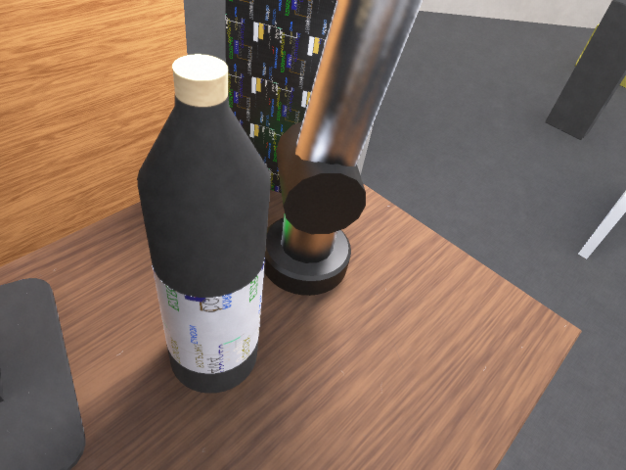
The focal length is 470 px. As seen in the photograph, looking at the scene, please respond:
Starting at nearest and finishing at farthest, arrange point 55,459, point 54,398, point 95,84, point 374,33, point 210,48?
point 374,33 → point 55,459 → point 54,398 → point 95,84 → point 210,48

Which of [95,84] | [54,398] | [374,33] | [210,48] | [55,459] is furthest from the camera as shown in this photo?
[210,48]

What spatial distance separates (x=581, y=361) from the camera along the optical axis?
4.870 ft

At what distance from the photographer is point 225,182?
0.932 ft

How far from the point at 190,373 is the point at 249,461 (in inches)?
3.70

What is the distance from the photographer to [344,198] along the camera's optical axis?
452 mm

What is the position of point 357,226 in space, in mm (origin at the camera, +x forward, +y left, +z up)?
(640, -61, 11)

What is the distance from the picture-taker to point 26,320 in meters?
0.470

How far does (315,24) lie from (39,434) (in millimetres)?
466

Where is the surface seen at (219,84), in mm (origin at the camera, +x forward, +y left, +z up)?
(259, 52, 83)

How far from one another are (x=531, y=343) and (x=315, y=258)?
269mm

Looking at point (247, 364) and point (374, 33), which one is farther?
point (247, 364)

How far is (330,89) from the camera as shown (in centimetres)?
39.2

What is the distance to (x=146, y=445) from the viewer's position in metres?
0.413

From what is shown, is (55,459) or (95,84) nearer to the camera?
(55,459)

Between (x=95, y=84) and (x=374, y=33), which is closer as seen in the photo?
(x=374, y=33)

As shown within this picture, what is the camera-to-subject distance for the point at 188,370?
42.7 centimetres

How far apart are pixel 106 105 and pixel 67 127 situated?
0.253ft

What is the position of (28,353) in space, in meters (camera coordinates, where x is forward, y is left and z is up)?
(0.446, 0.271, -0.113)

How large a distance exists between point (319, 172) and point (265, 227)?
0.109 meters

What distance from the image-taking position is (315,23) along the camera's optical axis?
49.1cm

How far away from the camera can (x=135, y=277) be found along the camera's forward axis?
1.756 ft

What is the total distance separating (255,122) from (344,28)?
260 mm
